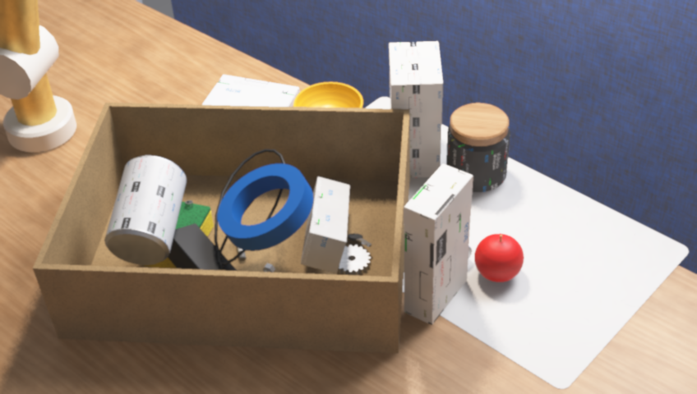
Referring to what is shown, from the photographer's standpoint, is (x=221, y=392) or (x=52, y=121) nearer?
(x=221, y=392)

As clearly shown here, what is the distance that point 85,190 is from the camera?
123.3 centimetres

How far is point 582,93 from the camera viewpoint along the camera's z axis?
1.622 meters

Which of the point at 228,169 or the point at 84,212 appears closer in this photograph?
the point at 84,212

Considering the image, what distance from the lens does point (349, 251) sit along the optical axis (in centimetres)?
125.0

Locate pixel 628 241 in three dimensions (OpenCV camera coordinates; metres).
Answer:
(0.351, 0.056, 1.259)

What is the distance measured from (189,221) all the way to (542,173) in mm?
758

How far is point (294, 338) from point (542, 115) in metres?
0.751

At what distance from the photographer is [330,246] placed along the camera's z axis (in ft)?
3.720

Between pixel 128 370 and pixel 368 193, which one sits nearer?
pixel 128 370

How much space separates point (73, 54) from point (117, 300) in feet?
2.081

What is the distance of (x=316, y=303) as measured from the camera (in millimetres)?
1097

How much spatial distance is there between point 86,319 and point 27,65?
39.4 centimetres

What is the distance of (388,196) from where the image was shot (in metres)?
1.334

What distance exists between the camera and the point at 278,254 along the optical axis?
4.146ft

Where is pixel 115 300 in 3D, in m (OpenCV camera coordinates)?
(-0.261, 0.116, 1.123)

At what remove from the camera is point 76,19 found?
1.699m
